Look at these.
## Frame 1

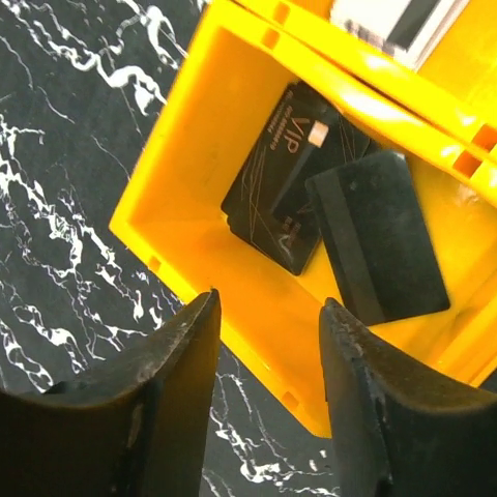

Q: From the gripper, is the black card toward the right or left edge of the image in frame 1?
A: right
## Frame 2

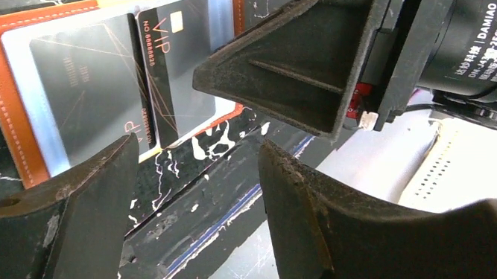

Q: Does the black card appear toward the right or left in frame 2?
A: left
